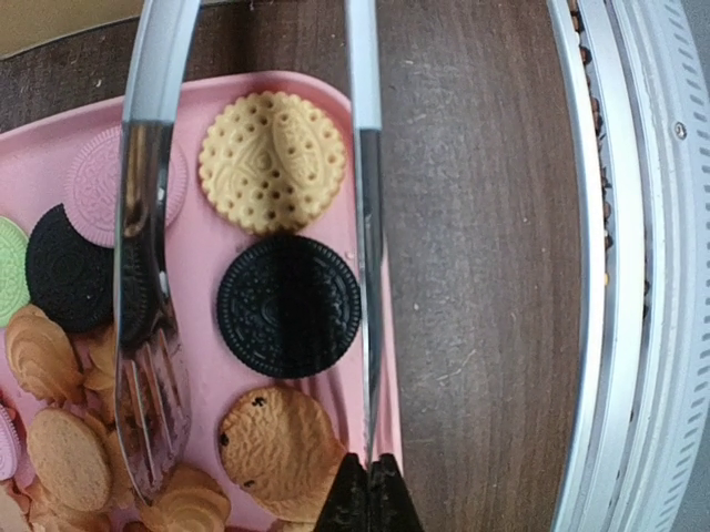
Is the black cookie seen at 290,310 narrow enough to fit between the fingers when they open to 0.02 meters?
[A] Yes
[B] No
[B]
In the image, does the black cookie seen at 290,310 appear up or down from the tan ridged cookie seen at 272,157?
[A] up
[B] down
[B]
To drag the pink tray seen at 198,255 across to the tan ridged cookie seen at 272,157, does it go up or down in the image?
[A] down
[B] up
[B]
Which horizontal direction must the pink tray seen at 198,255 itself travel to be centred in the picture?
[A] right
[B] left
[A]
